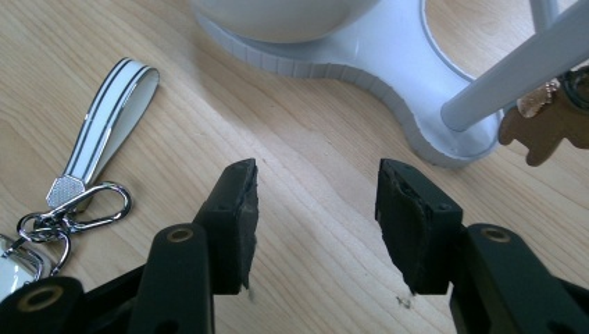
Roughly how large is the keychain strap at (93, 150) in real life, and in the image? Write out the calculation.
Physical size ~ 8.1 cm
Edges: (65, 202), (141, 65)
Size in the image = sqrt((141 - 65)**2 + (202 - 65)**2) = 157 px
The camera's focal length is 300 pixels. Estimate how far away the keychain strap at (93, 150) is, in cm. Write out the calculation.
Distance = focal length * physical size / size in the image = 300 * 8.1 / 157 = 15.5 cm
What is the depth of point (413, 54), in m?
0.190
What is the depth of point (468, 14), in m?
0.219
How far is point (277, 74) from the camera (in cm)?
19.1
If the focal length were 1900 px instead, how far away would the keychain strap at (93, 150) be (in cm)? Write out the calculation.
Distance = focal length * physical size / size in the image = 1900 * 8.1 / 157 = 98.0 cm
